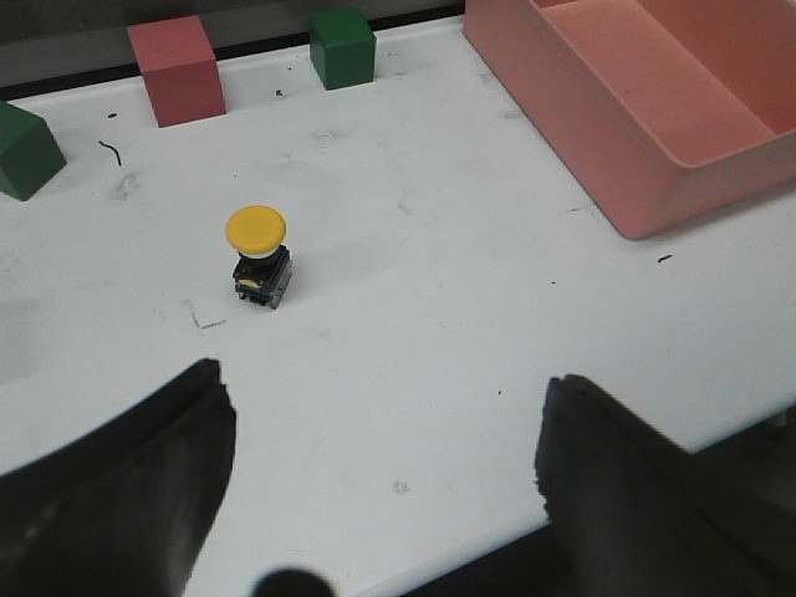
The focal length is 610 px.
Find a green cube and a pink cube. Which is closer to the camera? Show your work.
Green cube: at (341, 36), depth ≈ 54.5 cm
Pink cube: at (175, 56), depth ≈ 49.5 cm
Compare the depths: 49.5 < 54.5
Closer: pink cube
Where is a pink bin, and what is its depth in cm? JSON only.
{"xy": [662, 98], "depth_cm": 60.7}
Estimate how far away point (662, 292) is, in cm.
48.4
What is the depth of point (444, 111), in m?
0.576
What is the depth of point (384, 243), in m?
0.488
